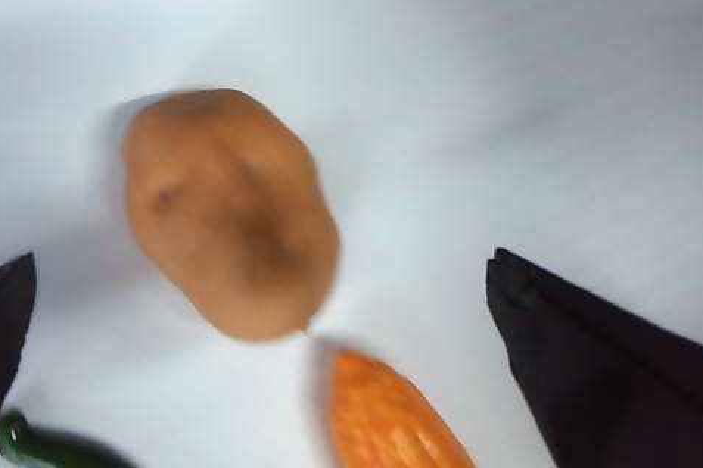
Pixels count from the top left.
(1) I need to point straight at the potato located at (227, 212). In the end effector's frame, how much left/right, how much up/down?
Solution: To line the gripper up with the potato located at (227, 212) in its own frame, it should move 0.012 m left and 0.025 m down.
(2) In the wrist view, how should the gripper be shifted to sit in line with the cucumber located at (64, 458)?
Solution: The move is 0.068 m left and 0.109 m down.
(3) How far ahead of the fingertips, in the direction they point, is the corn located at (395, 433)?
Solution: Around 0.060 m to go.
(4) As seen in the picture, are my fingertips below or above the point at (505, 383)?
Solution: The fingertips appear above the point at (505, 383) in the picture.
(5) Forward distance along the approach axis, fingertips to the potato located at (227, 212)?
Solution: About 0.077 m.
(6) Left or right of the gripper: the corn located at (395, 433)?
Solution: Right!
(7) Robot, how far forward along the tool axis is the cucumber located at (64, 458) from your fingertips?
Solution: 0.060 m from the fingertips.
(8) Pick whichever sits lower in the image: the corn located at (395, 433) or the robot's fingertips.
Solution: The corn located at (395, 433) is lower in the image.
